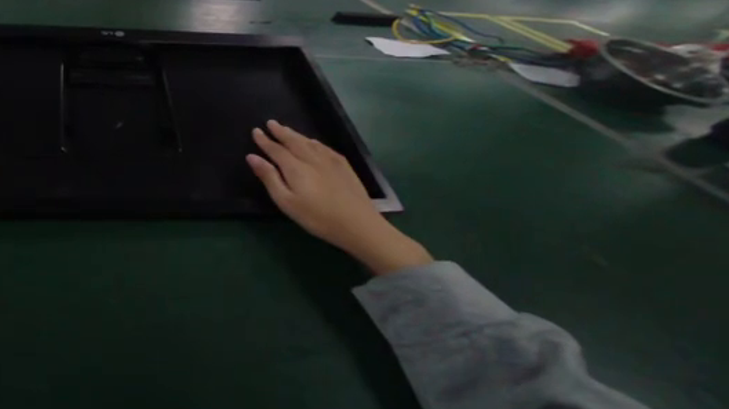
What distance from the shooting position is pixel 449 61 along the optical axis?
0.91 m

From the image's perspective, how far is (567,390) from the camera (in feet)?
1.15

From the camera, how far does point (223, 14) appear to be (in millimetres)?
794

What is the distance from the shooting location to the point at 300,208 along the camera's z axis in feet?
1.27

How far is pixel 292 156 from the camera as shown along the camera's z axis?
420 millimetres

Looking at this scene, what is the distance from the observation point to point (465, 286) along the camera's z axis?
393 mm

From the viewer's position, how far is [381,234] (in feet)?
1.28
